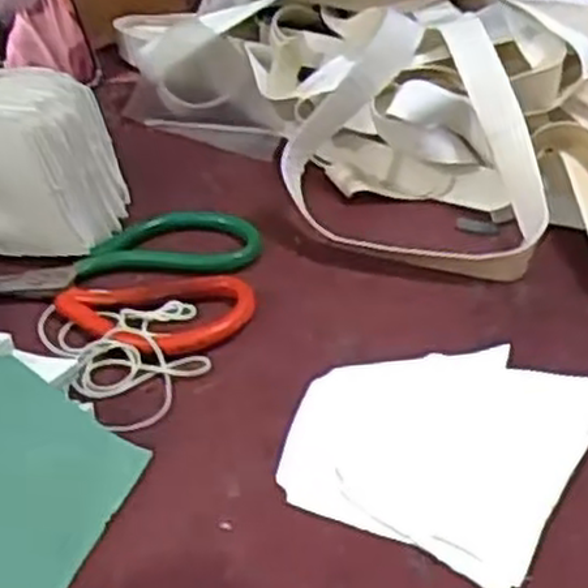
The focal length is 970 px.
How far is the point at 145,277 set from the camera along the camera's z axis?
1.739 feet

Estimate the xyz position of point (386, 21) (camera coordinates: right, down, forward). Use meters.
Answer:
(0.051, -0.149, 0.529)

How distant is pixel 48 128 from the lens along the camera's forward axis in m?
0.515

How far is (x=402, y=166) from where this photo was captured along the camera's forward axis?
1.873 ft

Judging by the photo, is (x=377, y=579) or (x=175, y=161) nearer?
(x=377, y=579)

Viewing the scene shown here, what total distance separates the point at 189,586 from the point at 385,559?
0.249 ft

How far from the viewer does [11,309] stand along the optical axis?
1.691 ft

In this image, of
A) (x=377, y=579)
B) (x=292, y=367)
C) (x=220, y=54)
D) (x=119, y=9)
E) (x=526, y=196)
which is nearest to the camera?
(x=377, y=579)

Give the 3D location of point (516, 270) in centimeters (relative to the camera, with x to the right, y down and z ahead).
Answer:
(11.3, -1.2, 49.5)

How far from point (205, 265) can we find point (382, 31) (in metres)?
0.161

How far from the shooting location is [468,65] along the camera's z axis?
547 millimetres

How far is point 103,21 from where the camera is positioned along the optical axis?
2.458 ft

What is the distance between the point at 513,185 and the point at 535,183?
0.012 meters

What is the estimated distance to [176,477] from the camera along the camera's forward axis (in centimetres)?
41.6

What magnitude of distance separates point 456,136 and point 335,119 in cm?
6.8

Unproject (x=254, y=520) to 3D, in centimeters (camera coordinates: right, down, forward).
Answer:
(-1.6, 9.2, 39.5)

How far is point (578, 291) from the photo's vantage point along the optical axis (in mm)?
496

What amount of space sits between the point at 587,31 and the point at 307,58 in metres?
0.188

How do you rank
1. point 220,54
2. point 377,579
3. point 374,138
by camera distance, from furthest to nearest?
point 220,54 > point 374,138 > point 377,579

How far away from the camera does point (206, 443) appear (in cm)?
43.3

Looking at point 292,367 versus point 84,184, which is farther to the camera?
point 84,184

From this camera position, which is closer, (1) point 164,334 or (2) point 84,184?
(1) point 164,334

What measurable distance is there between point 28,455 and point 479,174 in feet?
0.997
